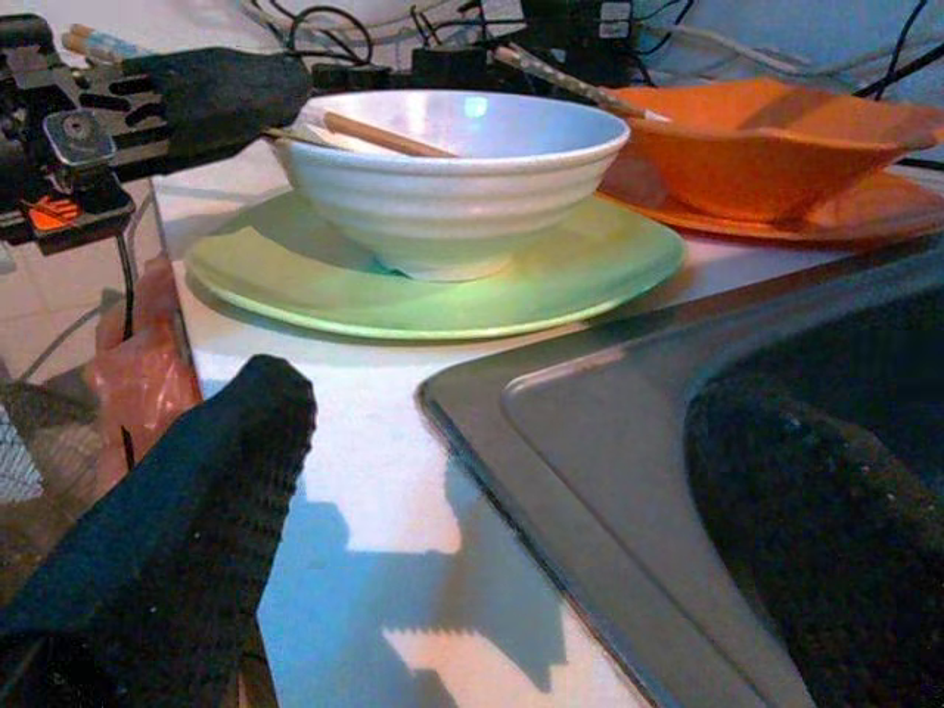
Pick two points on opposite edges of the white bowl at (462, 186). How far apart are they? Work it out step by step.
Actual span ≈ 11.8 cm
Opposite edges: (289, 178), (591, 192)
Span in pixels = sqrt((591 - 289)^2 + (192 - 178)^2) = 302 px
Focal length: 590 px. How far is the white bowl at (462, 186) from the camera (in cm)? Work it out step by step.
Distance = focal length * actual span / span in pixels = 590 * 11.8 / 302 = 23.1 cm
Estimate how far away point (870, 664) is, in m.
0.065
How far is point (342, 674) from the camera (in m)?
0.122
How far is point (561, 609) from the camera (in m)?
0.133
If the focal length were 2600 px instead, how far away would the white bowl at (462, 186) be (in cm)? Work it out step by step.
Distance = focal length * actual span / span in pixels = 2600 * 11.8 / 302 = 101.6 cm
